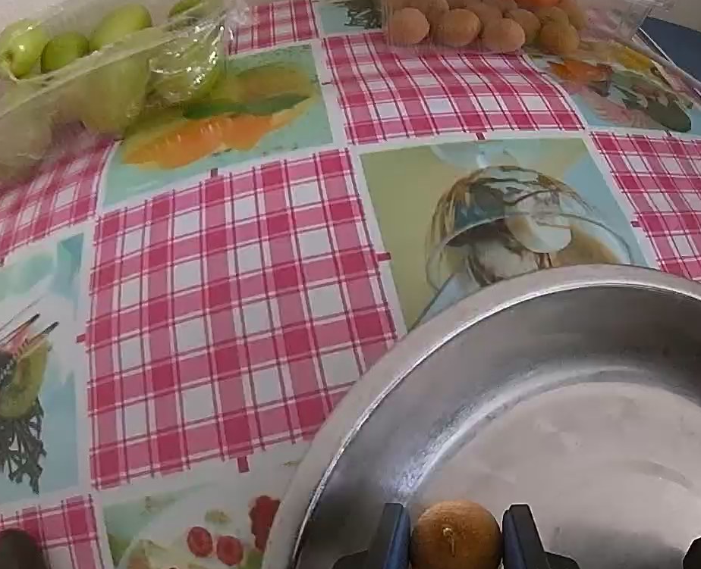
> How far away from the viewer does the spot at (227, 261) sit?
A. 9cm B. 4cm C. 18cm
C
> Measure how far the spot at (313, 393) and the spot at (234, 511) are from each other.
A. 1cm B. 5cm C. 3cm D. 2cm
B
> What's the camera's distance to the spot at (683, 419)?
A. 9cm B. 21cm C. 33cm D. 13cm
D
> Can you tell if the spot at (254, 350) is closer to the camera than the spot at (627, 107)?
A. Yes B. No
A
> Depth of the spot at (234, 511) from the viewer?
A. 26cm B. 13cm
B
> What's the distance from my viewpoint to the spot at (313, 393)?
A. 15cm B. 7cm
A
